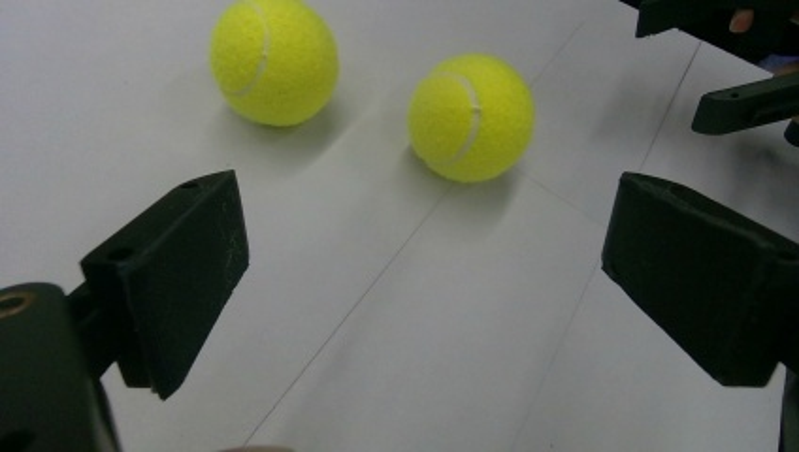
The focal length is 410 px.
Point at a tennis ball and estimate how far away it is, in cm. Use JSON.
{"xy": [473, 110], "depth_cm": 19.0}
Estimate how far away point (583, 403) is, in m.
0.190
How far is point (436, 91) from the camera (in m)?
0.198
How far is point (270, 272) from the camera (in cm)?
19.6
